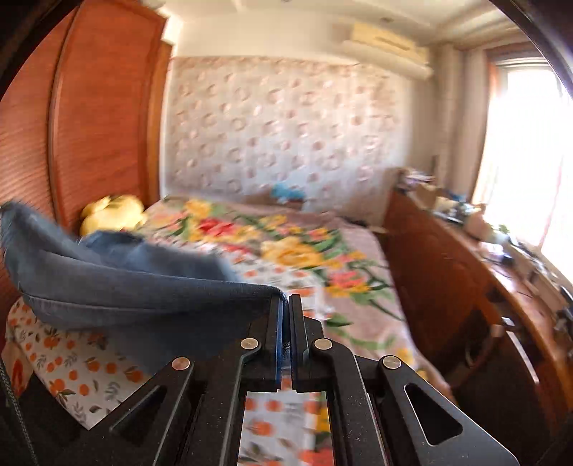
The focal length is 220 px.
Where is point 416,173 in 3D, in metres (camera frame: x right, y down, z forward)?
(1.227, -0.674, 1.822)

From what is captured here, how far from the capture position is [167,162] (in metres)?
2.054

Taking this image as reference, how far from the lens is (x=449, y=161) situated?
1515 mm

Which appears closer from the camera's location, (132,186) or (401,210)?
(132,186)

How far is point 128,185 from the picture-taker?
3.546 ft

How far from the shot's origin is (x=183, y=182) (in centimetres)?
215.2

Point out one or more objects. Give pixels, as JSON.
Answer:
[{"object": "pants", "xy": [125, 298]}]

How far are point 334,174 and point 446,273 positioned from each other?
1.333m

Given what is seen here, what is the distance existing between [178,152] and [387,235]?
2.235m

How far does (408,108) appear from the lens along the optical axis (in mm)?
1654

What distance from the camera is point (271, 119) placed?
1.835 meters

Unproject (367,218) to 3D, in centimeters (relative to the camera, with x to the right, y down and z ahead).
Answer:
(81.6, -26.7, 217.7)

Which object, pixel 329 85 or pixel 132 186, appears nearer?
pixel 132 186

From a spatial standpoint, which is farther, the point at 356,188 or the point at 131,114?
the point at 356,188

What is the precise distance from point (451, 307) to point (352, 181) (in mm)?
1439

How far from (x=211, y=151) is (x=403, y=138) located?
6.072 feet

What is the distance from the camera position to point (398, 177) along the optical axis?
1.962 metres

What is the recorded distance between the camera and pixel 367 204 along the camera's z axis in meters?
2.121
